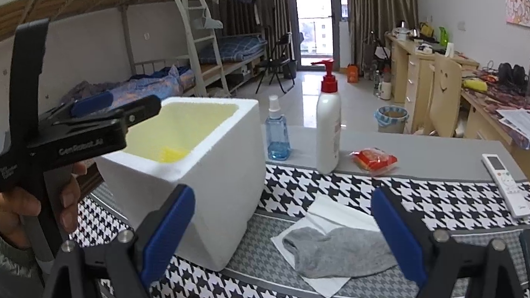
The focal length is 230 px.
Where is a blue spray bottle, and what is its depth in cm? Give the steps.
Pixel: (277, 136)
Opposite edges: (274, 94), (279, 161)
Apparent span = sqrt((279 - 274)^2 + (161 - 94)^2) = 67 px
Physical span: about 13.4 cm
Distance = focal length * physical span / apparent span = 230 * 13.4 / 67 = 46.0 cm
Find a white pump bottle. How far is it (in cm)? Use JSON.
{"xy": [329, 122], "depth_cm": 36.5}
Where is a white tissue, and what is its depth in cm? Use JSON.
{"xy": [332, 216], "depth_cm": 30.6}
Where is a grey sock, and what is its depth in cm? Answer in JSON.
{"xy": [335, 248], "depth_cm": 25.0}
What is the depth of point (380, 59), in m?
2.831
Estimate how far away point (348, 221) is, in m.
0.293
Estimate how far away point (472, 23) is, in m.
1.340
